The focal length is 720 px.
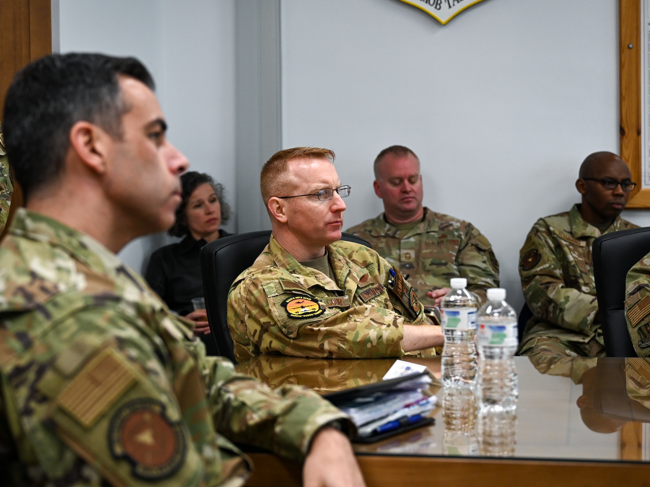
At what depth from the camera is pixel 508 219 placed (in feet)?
13.2

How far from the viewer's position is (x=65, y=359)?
2.52 feet

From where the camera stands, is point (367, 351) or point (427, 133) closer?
point (367, 351)

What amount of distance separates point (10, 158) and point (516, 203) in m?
3.39

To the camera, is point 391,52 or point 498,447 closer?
point 498,447

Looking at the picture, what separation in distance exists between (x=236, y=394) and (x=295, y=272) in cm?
95

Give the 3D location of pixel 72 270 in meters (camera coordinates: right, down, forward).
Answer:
(-0.31, 0.03, 0.87)

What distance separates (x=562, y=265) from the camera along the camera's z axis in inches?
142

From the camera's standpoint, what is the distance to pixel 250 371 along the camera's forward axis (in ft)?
5.33

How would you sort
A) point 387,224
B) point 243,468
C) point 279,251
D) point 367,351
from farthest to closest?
point 387,224, point 279,251, point 367,351, point 243,468

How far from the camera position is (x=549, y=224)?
145 inches

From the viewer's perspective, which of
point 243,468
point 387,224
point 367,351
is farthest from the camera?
point 387,224

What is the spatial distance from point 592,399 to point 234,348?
3.37ft

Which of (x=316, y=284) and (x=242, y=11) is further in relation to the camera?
(x=242, y=11)

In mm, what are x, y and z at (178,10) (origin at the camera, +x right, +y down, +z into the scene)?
(-855, -1359, 4148)

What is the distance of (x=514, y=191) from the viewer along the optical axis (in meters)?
4.02

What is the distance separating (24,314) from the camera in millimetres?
808

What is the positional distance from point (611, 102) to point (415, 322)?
2301mm

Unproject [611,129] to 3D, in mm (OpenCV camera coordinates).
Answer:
(1529, -612, 3919)

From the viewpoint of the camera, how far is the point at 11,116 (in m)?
0.97

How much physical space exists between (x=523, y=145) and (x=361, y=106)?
0.92 meters

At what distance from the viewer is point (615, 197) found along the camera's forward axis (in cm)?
361

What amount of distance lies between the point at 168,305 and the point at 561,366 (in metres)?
2.48
